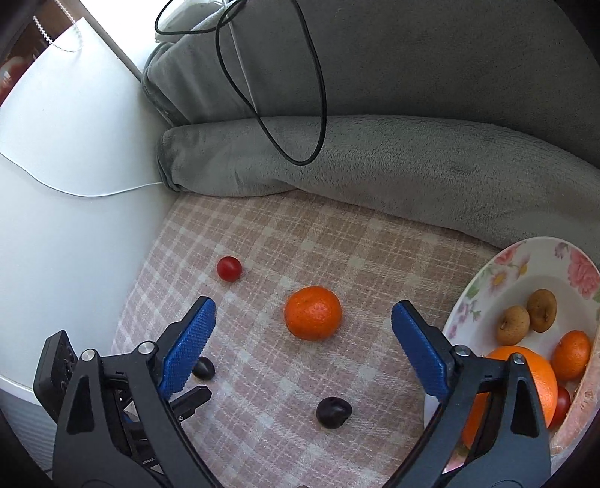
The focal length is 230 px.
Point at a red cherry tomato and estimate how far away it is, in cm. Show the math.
Pixel: (229, 268)
Edges: (216, 264), (242, 273)
Apparent span = √((242 − 216)² + (273 − 264)²) = 28 px
Actual span ≈ 2.7 cm
Depth = focal length × actual span / apparent span = 230 × 2.7 / 28 = 22.2 cm
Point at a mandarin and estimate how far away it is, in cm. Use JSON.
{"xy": [313, 312], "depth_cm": 14.7}
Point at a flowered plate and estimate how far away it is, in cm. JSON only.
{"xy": [488, 285], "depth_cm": 10.8}
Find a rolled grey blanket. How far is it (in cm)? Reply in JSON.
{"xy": [375, 158], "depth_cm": 15.2}
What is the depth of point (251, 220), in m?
0.252
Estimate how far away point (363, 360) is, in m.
0.146
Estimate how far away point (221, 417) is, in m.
0.156
